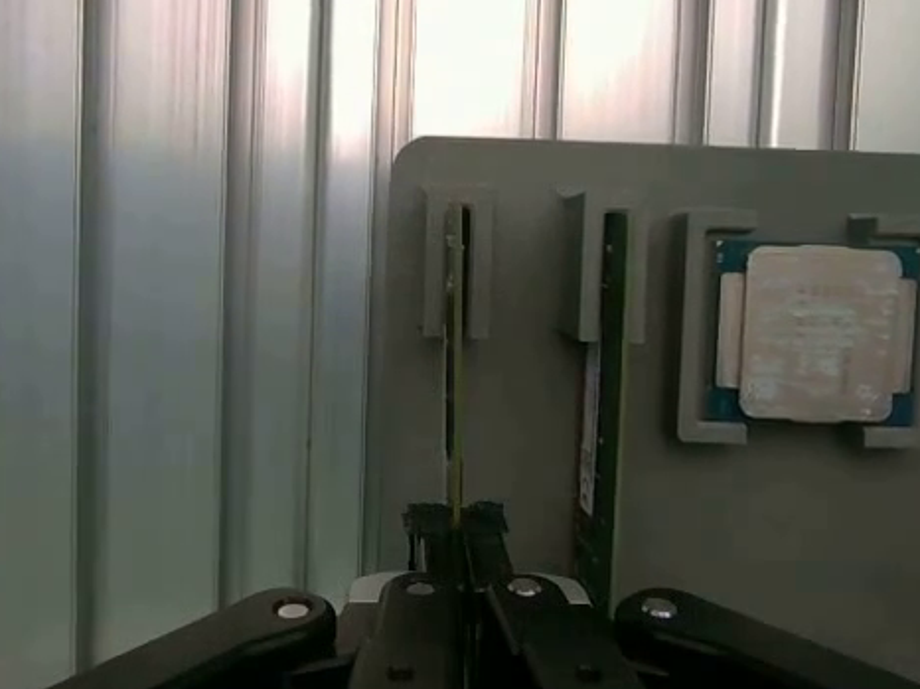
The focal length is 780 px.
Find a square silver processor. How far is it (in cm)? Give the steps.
Position in the image: (826, 310)
Endpoints: (719, 334), (911, 334)
Apparent size = 911 - 719 = 192 px
True size ≈ 4.8 cm
Depth = focal length * true size / apparent size = 780 * 4.8 / 192 = 19.5 cm
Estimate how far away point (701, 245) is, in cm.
19.3
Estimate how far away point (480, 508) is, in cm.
15.2
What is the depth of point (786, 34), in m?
0.208
